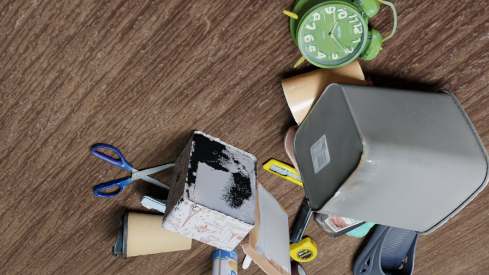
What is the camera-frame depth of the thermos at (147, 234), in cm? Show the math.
Edge pixels: (117, 233), (191, 242)
Physical span parallel to the image plane ~ 14.4 cm
Span in pixels = sqrt((191 - 117)**2 + (242 - 233)**2) = 75 px
Focal length ~ 500 px
Depth = focal length * physical span / span in pixels = 500 * 14.4 / 75 = 96.0 cm
